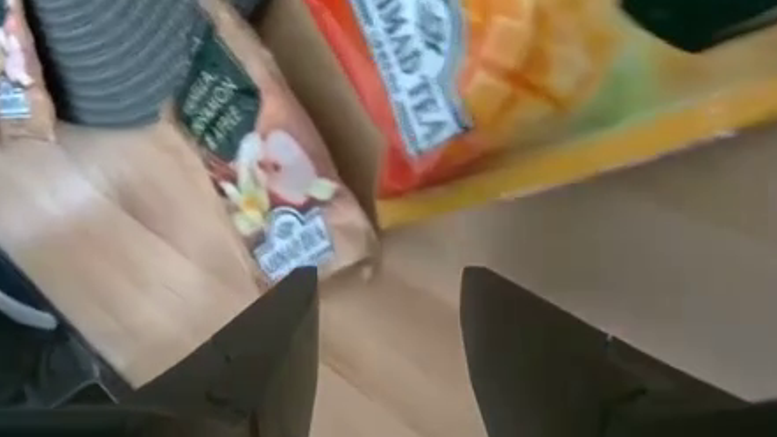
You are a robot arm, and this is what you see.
sideways offset the orange sachet at pixel column 522, row 16 vs gripper -> right 14 millimeters
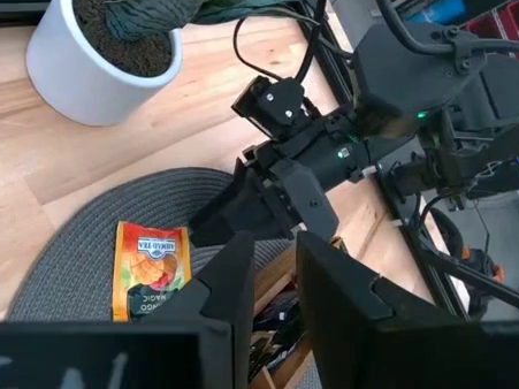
sideways offset the plant pot at pixel column 100, row 54 vs gripper -> left 104 millimeters
